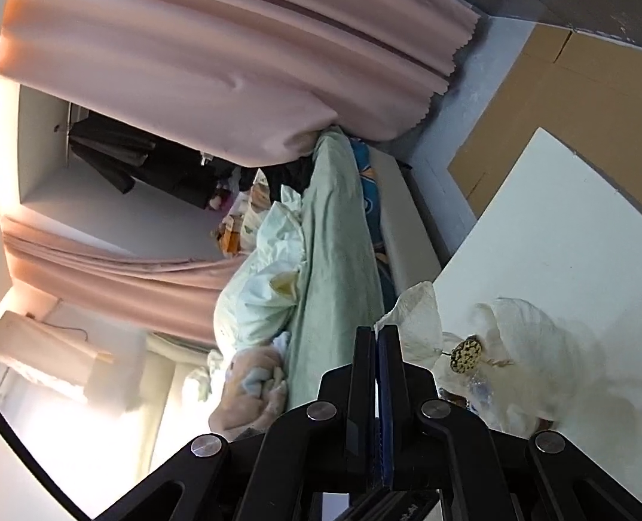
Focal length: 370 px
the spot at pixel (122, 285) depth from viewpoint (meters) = 2.20
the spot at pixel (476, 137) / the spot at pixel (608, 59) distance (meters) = 0.59
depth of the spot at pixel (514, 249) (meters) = 0.26
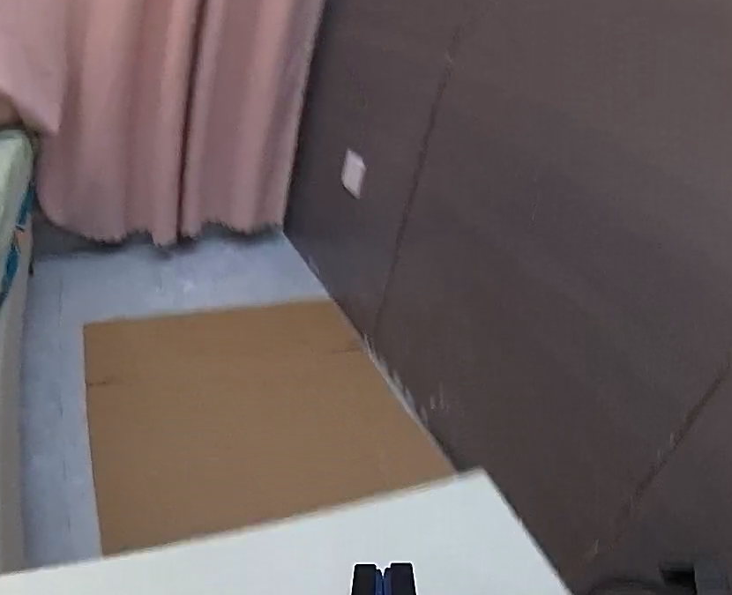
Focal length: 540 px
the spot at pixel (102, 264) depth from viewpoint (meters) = 1.48
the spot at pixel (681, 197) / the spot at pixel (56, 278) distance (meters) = 1.50
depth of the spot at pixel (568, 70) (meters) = 0.75
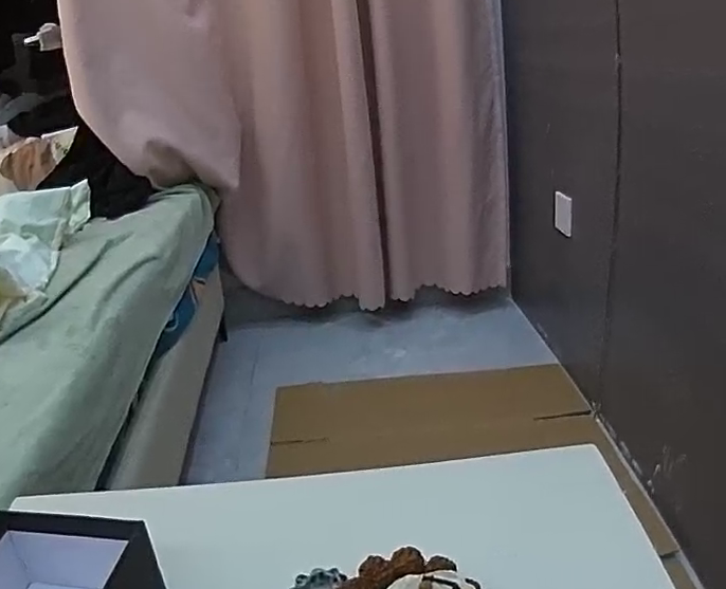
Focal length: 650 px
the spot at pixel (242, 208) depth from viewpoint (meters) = 1.70
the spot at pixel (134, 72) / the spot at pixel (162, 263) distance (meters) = 0.64
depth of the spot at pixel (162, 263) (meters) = 1.10
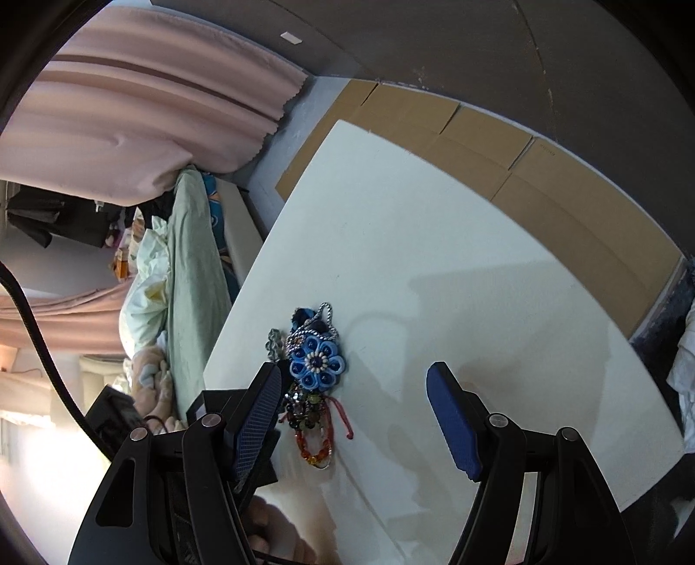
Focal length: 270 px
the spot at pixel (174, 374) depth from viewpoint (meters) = 0.58
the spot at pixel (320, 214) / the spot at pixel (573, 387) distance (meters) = 0.22
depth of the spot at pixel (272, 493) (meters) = 0.24
